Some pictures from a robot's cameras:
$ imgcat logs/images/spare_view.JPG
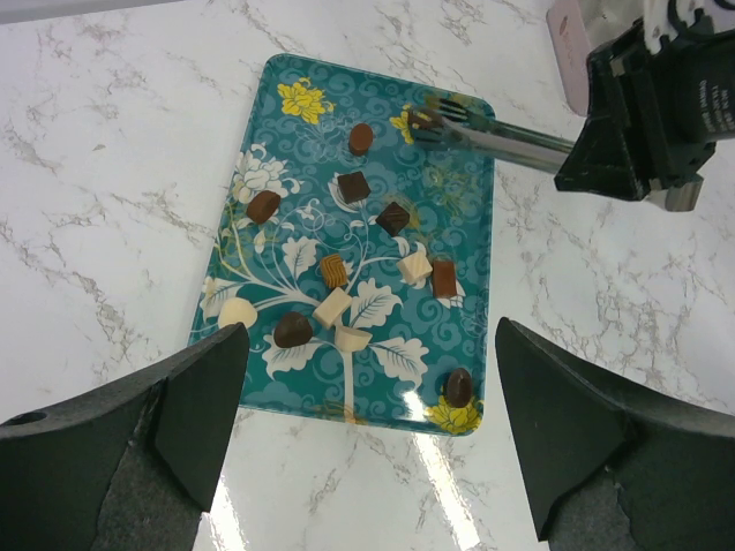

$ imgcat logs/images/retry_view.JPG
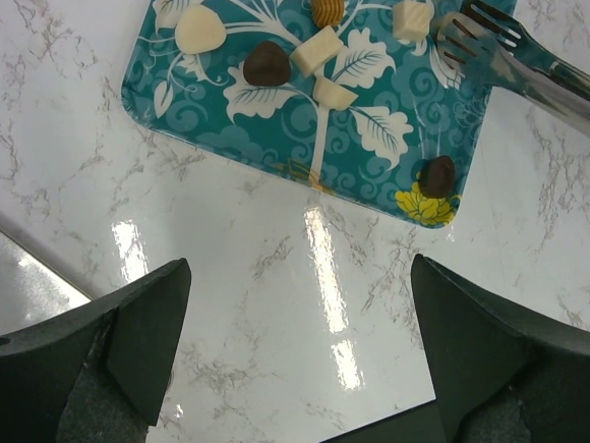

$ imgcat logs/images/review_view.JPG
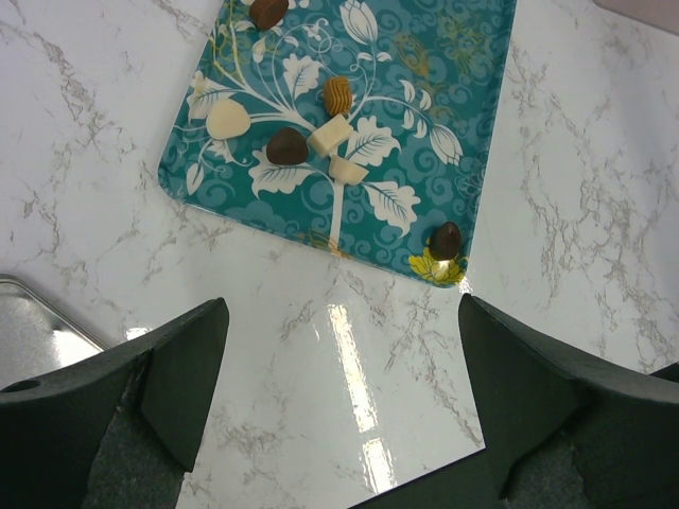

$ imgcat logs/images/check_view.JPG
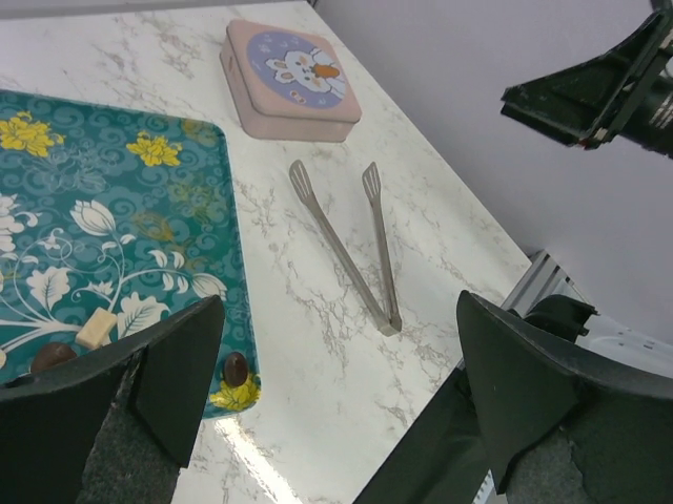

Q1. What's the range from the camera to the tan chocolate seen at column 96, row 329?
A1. It's 37.7 centimeters away.

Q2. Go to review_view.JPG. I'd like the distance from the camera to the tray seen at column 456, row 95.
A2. 40.8 centimeters from the camera.

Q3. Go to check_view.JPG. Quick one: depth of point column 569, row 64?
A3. Maybe 65.3 centimeters.

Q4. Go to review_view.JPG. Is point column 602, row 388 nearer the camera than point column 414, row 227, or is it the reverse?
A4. It looks like point column 602, row 388 is nearer.

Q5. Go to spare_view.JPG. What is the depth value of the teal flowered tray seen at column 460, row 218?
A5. The teal flowered tray seen at column 460, row 218 sits about 48.1 centimeters away.

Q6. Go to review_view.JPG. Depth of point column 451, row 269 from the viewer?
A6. I'd say 37.2 centimeters.

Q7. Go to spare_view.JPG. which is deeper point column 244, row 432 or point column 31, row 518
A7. The more distant is point column 244, row 432.

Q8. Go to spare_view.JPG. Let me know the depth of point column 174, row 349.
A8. Roughly 39.6 centimeters from the viewpoint.

